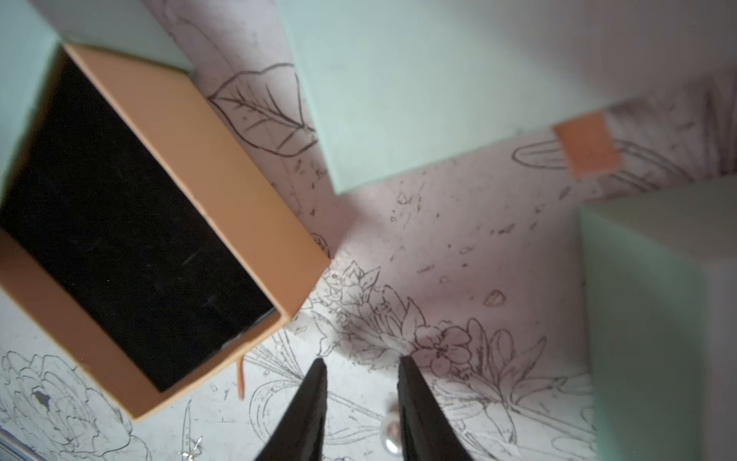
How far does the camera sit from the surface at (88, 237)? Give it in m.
0.086 meters
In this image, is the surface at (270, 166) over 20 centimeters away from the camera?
No
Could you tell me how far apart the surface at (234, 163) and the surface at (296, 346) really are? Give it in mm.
73 millimeters
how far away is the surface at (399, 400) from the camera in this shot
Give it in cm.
9.7 centimeters
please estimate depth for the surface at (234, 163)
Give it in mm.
79 millimeters
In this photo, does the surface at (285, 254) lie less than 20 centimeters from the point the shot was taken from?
Yes
